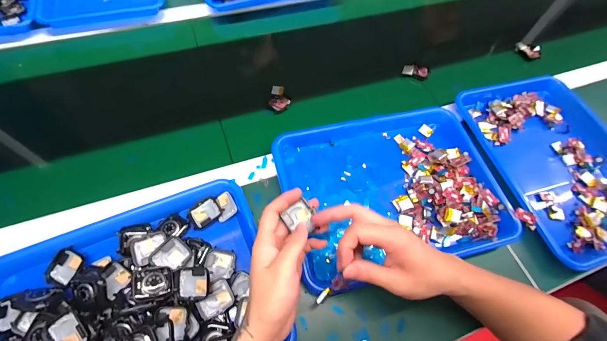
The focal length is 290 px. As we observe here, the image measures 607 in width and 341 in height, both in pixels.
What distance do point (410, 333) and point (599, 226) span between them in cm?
34.3

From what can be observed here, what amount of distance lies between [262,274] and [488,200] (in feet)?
1.211

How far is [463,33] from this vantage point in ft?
4.195

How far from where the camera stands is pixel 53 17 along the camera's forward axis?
57.1 centimetres

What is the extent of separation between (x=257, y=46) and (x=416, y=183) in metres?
0.838

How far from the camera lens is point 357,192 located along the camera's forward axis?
447 millimetres

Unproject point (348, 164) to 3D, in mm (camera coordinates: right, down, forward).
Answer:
(75, -10, 470)

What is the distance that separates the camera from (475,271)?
32.3 centimetres

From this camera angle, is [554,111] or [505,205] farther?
[554,111]

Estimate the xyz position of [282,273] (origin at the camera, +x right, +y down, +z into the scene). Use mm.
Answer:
(-20, 100, 277)

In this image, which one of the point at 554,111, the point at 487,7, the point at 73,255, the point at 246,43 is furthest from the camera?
the point at 487,7

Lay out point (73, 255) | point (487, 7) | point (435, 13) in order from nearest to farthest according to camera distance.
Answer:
point (73, 255) < point (487, 7) < point (435, 13)

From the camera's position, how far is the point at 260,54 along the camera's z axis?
3.473 feet

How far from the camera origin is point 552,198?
463 millimetres

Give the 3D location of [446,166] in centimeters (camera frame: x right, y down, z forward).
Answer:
(22.8, -0.6, 45.7)

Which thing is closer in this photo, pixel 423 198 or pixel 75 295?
pixel 75 295

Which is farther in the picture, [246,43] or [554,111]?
[246,43]

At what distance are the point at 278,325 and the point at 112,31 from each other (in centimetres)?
66.6

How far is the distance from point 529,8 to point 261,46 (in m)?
1.019

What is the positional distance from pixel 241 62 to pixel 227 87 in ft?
0.352

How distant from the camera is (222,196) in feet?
1.390

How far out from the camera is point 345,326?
0.370m

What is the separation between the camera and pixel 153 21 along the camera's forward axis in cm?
61.7
